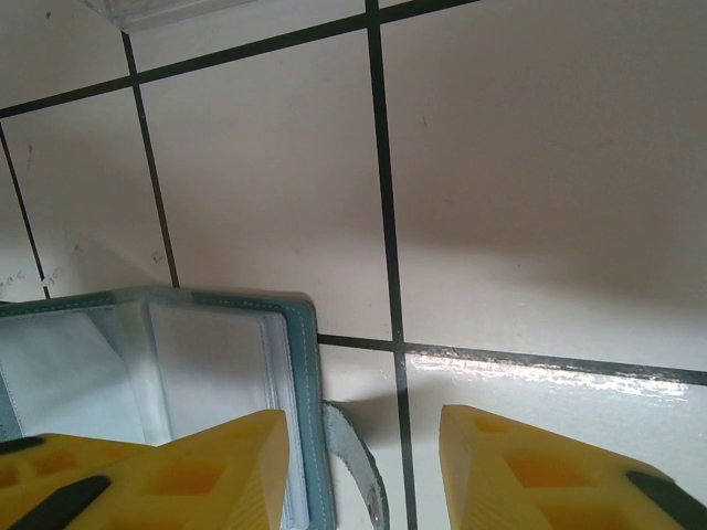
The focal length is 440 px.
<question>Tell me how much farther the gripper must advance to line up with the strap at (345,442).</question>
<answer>Approx. 1.9 in.</answer>
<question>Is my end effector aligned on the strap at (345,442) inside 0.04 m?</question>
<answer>No.</answer>
